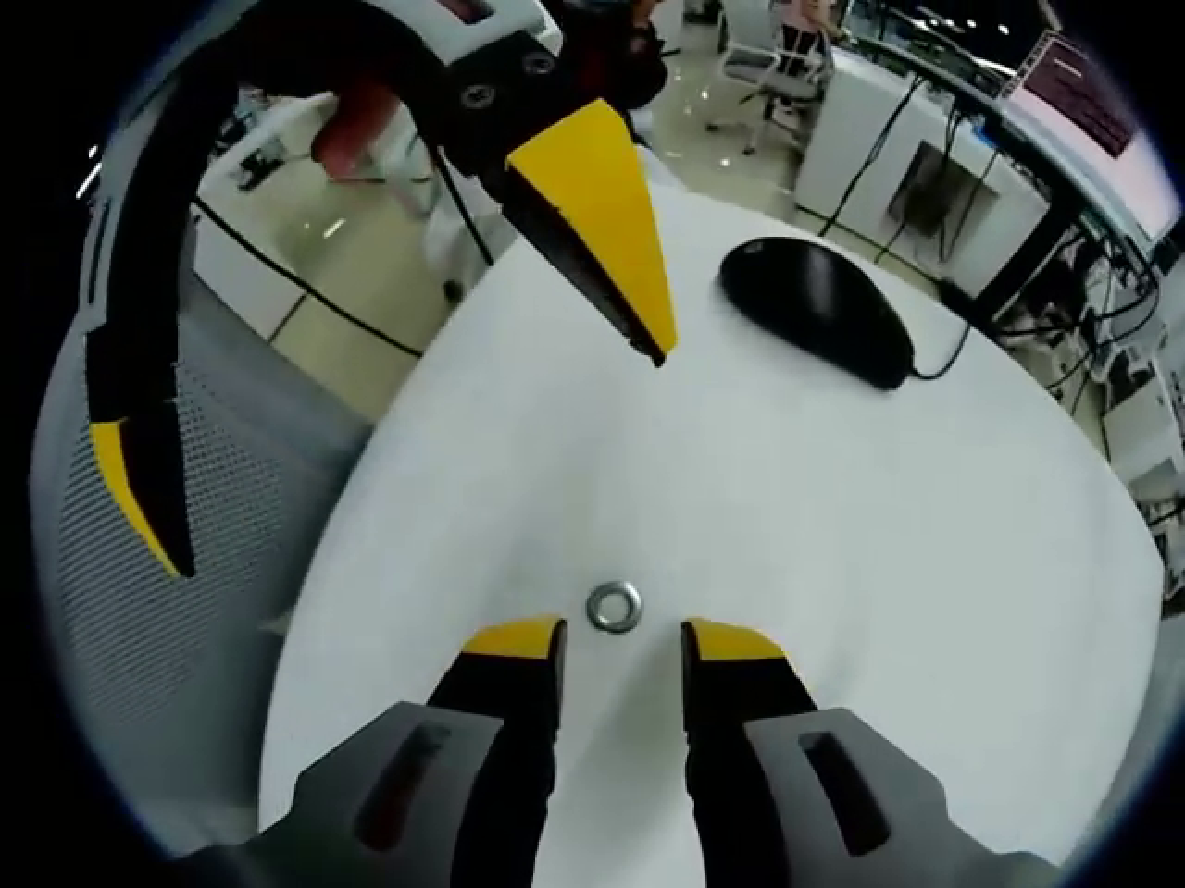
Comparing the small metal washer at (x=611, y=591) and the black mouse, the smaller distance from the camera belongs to the small metal washer.
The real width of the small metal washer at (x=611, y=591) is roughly 19 millimeters.
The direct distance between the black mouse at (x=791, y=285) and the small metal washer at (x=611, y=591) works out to 156 millimeters.
